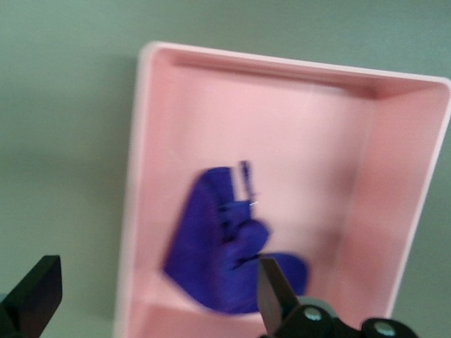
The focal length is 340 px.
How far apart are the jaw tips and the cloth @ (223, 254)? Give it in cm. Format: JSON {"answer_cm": 19.4}
